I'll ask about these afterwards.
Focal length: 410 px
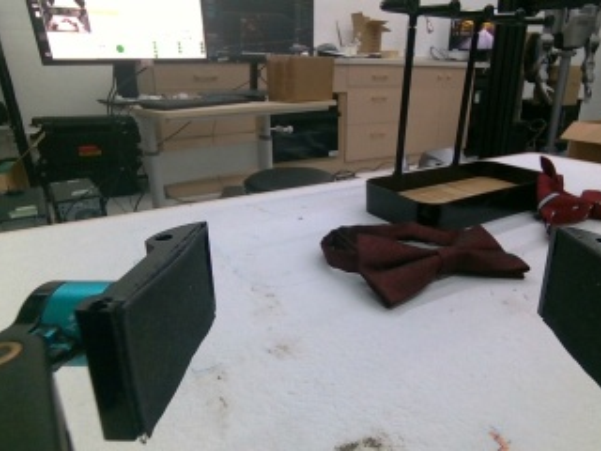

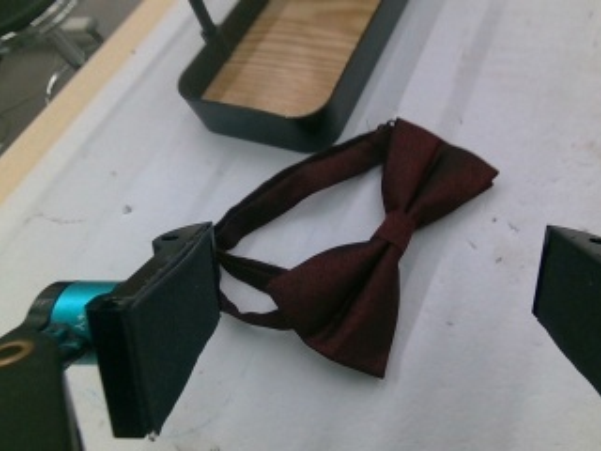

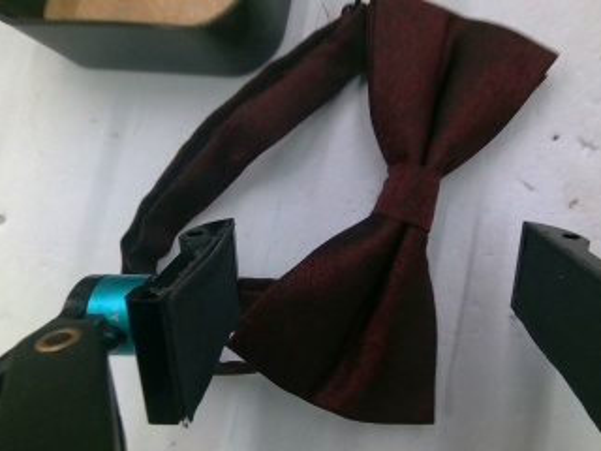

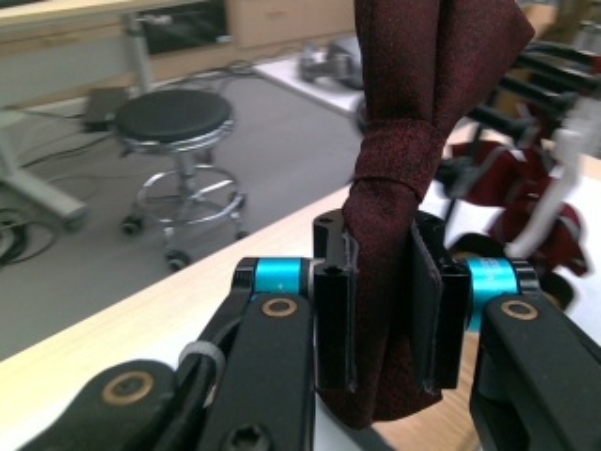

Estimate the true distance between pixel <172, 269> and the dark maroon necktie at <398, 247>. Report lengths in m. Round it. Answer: 1.3
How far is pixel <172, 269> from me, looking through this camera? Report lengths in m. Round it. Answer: 1.3
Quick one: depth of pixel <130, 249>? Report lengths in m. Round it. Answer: 1.3
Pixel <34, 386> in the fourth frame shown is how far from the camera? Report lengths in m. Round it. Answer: 0.3
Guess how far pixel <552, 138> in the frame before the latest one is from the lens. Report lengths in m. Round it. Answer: 0.1
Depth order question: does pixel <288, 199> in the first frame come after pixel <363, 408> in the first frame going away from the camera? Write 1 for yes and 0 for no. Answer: 1
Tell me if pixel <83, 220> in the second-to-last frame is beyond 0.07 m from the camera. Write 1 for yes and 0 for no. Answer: 1
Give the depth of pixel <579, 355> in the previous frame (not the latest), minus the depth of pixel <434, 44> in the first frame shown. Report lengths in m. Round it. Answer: -3.3
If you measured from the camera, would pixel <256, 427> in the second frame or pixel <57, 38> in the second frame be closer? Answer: pixel <256, 427> in the second frame
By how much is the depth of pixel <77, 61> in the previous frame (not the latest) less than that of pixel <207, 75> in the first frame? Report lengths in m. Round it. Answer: 2.3
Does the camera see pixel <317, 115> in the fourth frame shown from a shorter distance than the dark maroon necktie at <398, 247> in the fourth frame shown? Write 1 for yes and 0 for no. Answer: 0
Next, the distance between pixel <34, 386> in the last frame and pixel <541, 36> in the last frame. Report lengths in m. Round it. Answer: 2.2
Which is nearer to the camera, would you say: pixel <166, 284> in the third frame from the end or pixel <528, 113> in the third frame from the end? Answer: pixel <166, 284> in the third frame from the end
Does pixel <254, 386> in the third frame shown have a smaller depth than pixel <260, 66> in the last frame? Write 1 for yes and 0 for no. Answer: 1
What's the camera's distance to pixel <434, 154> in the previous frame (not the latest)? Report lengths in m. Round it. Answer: 0.1
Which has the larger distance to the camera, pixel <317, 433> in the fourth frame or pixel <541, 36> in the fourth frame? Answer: pixel <541, 36> in the fourth frame
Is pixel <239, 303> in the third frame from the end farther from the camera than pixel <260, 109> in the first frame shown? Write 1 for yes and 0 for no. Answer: 0
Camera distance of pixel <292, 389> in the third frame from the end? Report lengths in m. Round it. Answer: 0.2
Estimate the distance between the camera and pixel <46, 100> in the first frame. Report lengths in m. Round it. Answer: 2.6
